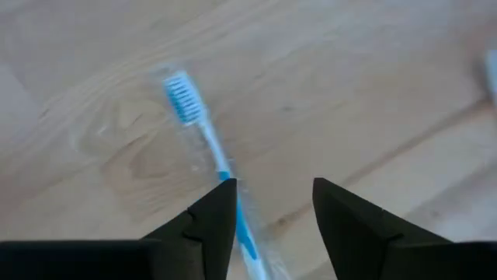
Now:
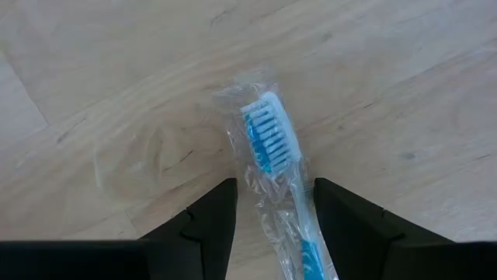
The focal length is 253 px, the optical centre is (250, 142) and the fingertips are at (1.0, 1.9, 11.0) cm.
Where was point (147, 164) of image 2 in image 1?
[109, 128]
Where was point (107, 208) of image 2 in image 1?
[80, 162]
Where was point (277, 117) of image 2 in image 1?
[186, 85]
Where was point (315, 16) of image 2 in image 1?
[214, 22]
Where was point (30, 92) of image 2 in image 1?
[22, 82]
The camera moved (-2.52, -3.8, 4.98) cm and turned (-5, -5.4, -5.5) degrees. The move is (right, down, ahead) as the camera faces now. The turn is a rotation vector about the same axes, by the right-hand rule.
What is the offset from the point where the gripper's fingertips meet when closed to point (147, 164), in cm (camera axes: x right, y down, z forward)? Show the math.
Same point in image 1: (109, 128)
Lens distortion: small
With the camera's turn undone = (109, 128) rotated by (5, 5.4, 5.5) degrees = (140, 95)
Parallax in y = 95 - 164 = -69 px
Pixels from centre = 95 - 142 = -47 px
Depth = (focal length * move down - pixels from centre * move ahead) / parallax = (253 * (-3.8) - (-47) * 4.98) / (-69) = (-961.4 - (-234.06)) / (-69) = -727.34 / (-69) = 10.5 cm
Right of the camera = (x - centre x) * depth / focal length = (147 - 250) * 10.5 / 253 = -4.3 cm
Down from the camera = (y - centre y) * depth / focal length = (164 - 142) * 10.5 / 253 = 0.9 cm
Offset = (right, down, depth) - fingertips = (-4.3, 0.9, 10.5) - (1.0, 1.9, 11.0) = (-5.3, -1.0, -0.5) cm
If I closed now, would that point be between the fingertips? no
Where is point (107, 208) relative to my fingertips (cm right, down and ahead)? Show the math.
Same point in image 1: (80, 162)
Lens distortion: small
With the camera's turn undone = (80, 162) rotated by (5, 5.4, 5.5) degrees = (113, 125)
Parallax in y = 125 - 208 = -83 px
Pixels from centre = 125 - 142 = -17 px
Depth = (focal length * move down - pixels from centre * move ahead) / parallax = (253 * (-3.8) - (-17) * 4.98) / (-83) = (-961.4 - (-84.66)) / (-83) = -876.74 / (-83) = 10.6 cm
Right of the camera = (x - centre x) * depth / focal length = (107 - 250) * 10.6 / 253 = -6.0 cm
Down from the camera = (y - centre y) * depth / focal length = (208 - 142) * 10.6 / 253 = 2.8 cm
Offset = (right, down, depth) - fingertips = (-6.0, 2.8, 10.6) - (1.0, 1.9, 11.0) = (-7.0, 0.9, -0.4) cm
If I closed now, would that point be between the fingertips? no
